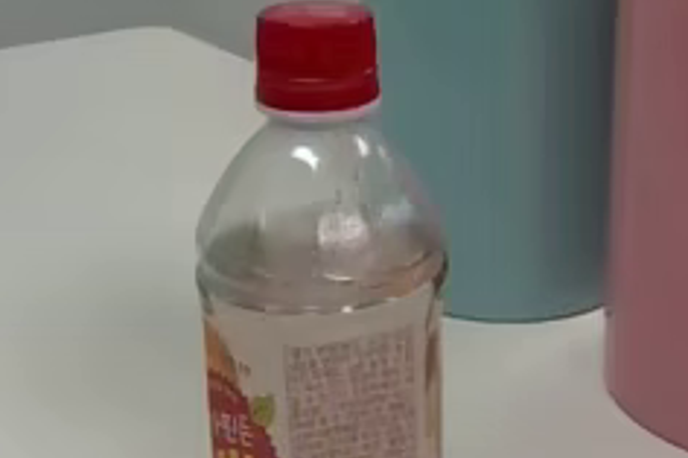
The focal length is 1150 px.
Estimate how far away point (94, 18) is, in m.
1.617
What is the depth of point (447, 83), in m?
0.531
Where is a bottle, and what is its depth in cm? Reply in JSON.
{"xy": [322, 284], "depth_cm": 28.6}
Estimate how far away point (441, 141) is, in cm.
54.4
